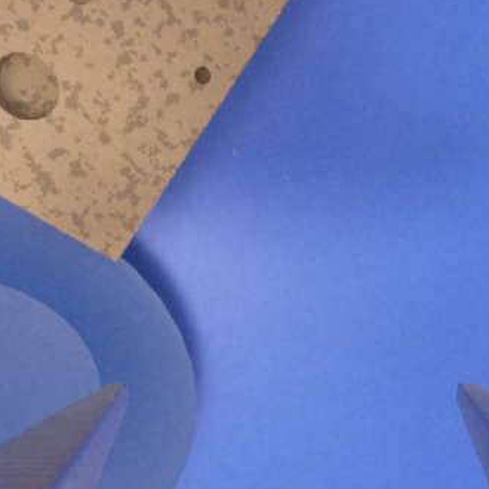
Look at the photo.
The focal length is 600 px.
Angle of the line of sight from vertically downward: 18 deg
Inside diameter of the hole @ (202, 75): 0.4cm
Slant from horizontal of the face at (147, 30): 0 deg
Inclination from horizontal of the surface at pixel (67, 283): 20 deg
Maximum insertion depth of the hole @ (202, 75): 0.5cm
